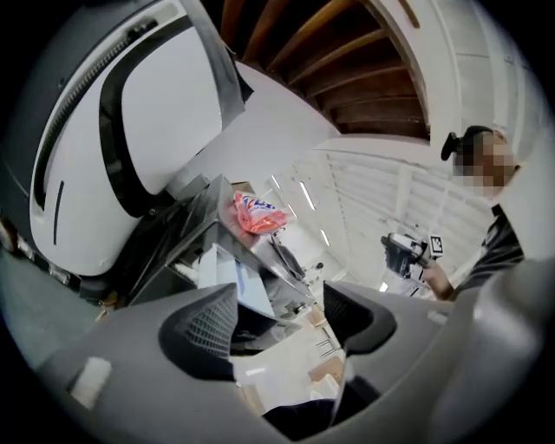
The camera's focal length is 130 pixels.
The segment joining the surface at [357, 260] and the surface at [332, 245] has a length of 5 feet.
The distance separating the surface at [324, 178] and the surface at [264, 104] is roughly 7 feet.
Measured from the camera, the farther of the surface at [363, 123] and the surface at [207, 225] is the surface at [363, 123].
In terms of distance to the camera, between the surface at [324, 178] and the surface at [332, 245] the larger belongs to the surface at [332, 245].
The surface at [264, 104] sits 4 feet from the camera.
A straight line from the surface at [363, 123] to the surface at [207, 225] would be 7 feet long.
